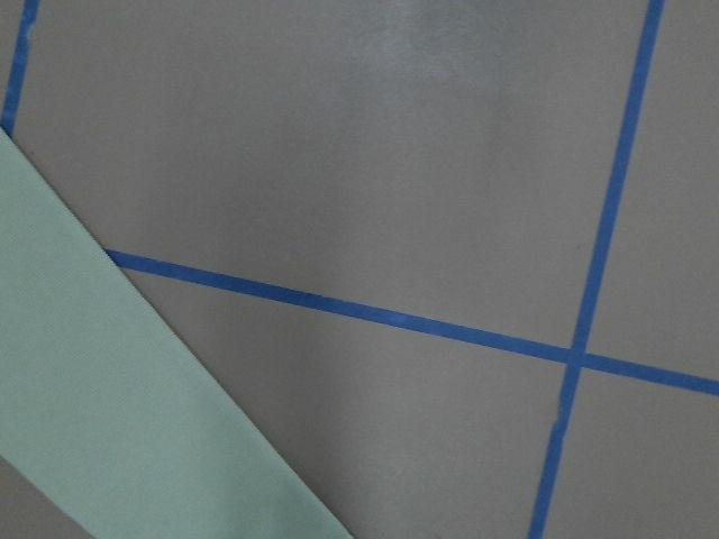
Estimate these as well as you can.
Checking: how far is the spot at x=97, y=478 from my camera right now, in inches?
Approx. 13.8in.

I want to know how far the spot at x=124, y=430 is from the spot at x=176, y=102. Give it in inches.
Approx. 8.8in.

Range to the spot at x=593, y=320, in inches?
Approx. 13.5in.

